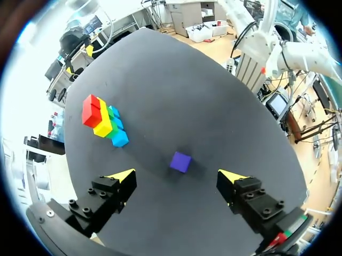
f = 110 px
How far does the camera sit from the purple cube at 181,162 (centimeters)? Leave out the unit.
19.5
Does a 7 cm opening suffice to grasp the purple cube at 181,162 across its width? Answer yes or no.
Yes.
